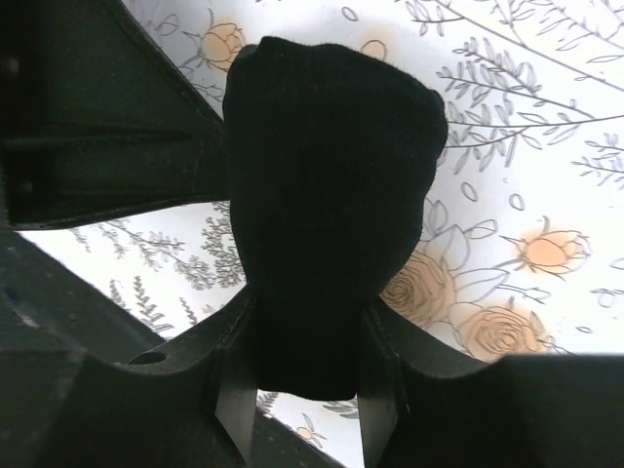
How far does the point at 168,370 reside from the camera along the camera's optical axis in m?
0.062

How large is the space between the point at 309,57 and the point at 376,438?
0.092 m

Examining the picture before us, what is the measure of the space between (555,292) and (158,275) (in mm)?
178

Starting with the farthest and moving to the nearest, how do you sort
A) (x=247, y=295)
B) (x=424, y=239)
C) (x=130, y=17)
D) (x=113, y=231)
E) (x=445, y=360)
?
(x=113, y=231), (x=424, y=239), (x=247, y=295), (x=130, y=17), (x=445, y=360)

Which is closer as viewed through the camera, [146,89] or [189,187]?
[146,89]

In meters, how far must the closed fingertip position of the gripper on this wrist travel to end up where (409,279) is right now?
0.040

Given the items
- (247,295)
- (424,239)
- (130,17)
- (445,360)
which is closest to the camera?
(445,360)

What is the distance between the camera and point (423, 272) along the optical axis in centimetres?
14.8

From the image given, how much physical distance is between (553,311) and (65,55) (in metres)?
0.170

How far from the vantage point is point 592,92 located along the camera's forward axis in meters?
0.110

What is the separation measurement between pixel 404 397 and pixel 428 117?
69mm

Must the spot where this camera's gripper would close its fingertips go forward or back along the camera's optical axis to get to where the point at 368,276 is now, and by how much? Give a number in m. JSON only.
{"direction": "back", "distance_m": 0.045}

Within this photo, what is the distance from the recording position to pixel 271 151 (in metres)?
0.099

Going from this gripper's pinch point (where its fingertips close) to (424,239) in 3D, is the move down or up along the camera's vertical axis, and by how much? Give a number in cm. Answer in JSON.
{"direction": "up", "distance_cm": 1.9}

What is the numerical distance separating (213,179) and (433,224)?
0.263 ft

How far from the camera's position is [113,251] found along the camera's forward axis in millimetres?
205

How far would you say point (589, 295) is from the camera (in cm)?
13.0

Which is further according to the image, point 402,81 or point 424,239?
point 424,239

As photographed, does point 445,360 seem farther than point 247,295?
No

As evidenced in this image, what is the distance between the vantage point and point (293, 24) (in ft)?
0.435

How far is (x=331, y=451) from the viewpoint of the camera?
0.201 metres

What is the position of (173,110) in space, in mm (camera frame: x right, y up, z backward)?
(-41, 38, -113)

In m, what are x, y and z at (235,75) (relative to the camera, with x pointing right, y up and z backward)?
(-0.020, 0.043, -0.101)

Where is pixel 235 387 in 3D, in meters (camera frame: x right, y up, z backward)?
(-0.017, -0.034, -0.086)

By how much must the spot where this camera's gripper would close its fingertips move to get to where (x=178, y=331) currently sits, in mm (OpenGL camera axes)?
(-72, -32, -60)

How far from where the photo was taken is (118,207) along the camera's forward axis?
115 mm

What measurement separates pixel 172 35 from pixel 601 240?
171 millimetres
